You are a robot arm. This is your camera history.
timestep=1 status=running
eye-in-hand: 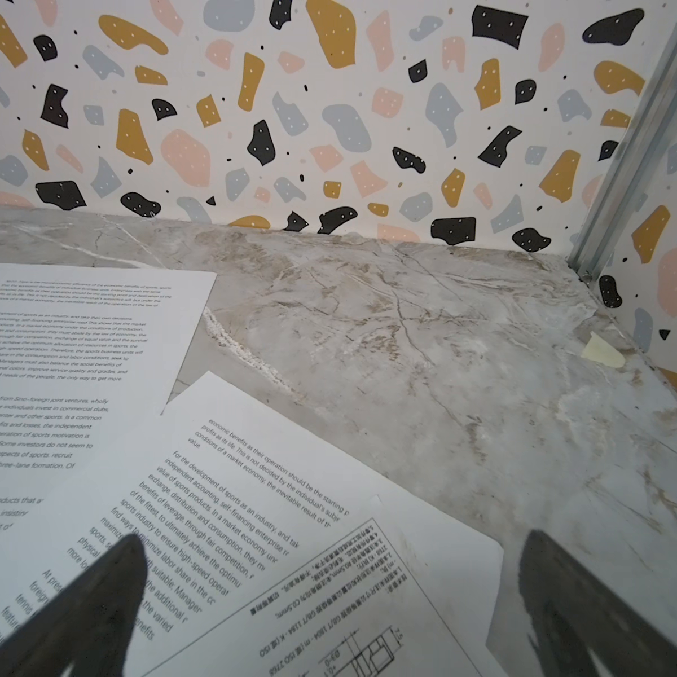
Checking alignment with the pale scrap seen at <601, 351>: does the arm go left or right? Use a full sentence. To center on the pale scrap seen at <601, 351>, the arm must translate right.
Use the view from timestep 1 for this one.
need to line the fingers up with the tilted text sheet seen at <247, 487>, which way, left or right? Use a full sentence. To reach the tilted text sheet seen at <247, 487>, the hand has to go left.
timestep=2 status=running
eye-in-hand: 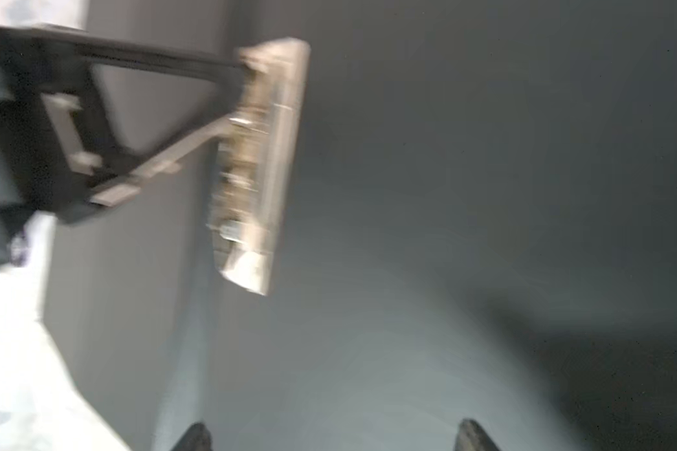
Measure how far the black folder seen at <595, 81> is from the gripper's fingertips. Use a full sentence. From the end effector fingertips to the black folder seen at <595, 81> it is 101 mm.
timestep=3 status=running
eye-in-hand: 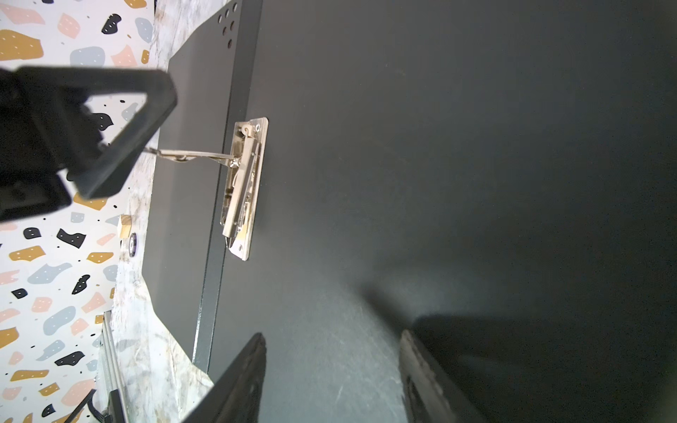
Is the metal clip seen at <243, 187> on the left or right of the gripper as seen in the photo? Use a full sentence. Relative to the end effector, the metal clip seen at <243, 187> falls on the left.
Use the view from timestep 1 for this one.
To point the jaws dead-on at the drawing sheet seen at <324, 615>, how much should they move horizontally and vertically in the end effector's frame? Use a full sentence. Along its own axes, the gripper should go toward the drawing sheet seen at <324, 615> by 3 mm left and 90 mm down.
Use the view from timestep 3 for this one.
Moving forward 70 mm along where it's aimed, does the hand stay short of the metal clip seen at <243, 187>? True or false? True
